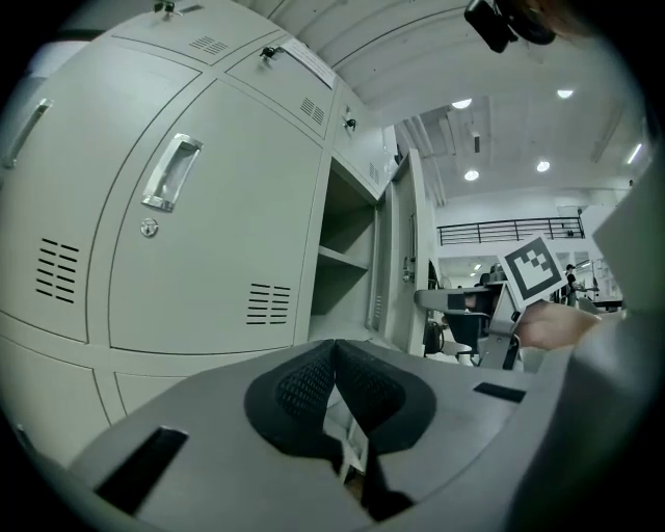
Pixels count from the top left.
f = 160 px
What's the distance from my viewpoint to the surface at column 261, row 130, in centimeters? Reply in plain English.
Along the camera's viewing axis, the surface at column 261, row 130 is 21.2 cm out.
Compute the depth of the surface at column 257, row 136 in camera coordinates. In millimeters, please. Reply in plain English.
The distance between the lens and the surface at column 257, row 136 is 208 mm.
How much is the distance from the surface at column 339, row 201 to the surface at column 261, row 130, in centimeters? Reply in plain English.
Going straight from the surface at column 339, row 201 to the surface at column 261, row 130 covers 36.8 cm.
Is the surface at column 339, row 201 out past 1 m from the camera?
no
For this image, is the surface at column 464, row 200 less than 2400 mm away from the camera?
no
